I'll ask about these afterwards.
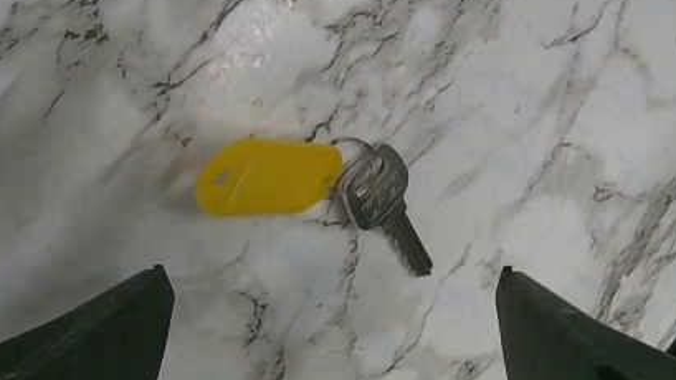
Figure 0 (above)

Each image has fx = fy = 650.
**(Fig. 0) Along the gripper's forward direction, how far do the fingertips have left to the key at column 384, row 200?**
4.9 cm

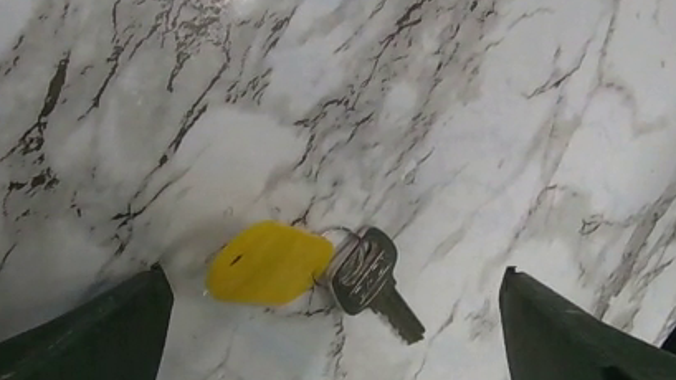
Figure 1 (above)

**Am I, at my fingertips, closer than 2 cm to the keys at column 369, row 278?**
No

